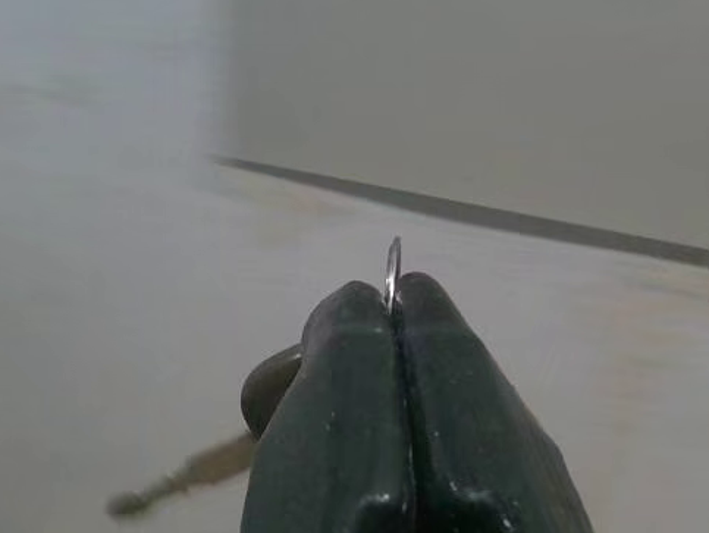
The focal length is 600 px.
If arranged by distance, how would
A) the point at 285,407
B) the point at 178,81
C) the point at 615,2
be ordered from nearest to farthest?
the point at 285,407 < the point at 615,2 < the point at 178,81

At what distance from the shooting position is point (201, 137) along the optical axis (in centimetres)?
39.0

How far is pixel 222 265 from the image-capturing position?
0.415m

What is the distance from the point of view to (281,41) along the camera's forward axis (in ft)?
1.112

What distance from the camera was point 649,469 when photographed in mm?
317

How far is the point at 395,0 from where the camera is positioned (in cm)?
30.2

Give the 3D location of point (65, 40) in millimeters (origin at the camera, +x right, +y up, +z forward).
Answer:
(-211, 165, 427)

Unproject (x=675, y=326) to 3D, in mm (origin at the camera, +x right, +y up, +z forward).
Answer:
(152, -28, 289)

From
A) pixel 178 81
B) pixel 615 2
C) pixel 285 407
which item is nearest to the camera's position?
pixel 285 407

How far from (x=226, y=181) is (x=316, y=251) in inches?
3.09

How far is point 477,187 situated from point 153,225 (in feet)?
0.814

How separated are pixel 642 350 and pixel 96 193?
0.393 metres

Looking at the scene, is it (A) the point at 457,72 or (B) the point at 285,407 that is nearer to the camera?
(B) the point at 285,407

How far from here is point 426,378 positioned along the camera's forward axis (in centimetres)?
6.8

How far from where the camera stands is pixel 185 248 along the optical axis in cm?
42.9

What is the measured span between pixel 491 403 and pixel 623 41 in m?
0.247

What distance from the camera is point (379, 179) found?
1.108ft

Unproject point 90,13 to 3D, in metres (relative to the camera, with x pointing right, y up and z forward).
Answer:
(-0.183, 0.175, 0.407)

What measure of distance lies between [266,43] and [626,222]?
21.6cm

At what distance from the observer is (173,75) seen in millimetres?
386

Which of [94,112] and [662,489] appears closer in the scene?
[662,489]

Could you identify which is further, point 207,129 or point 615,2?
point 207,129
